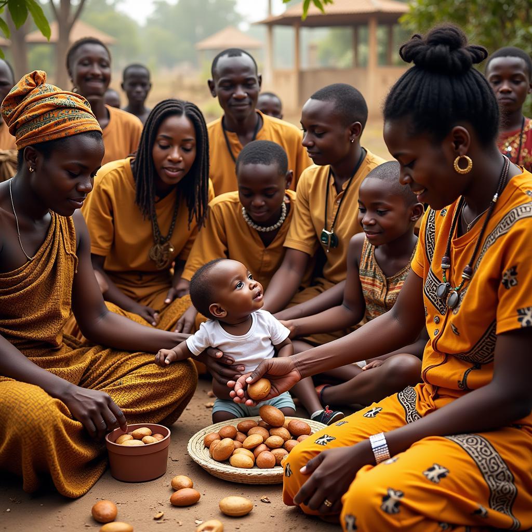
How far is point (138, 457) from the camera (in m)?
3.264
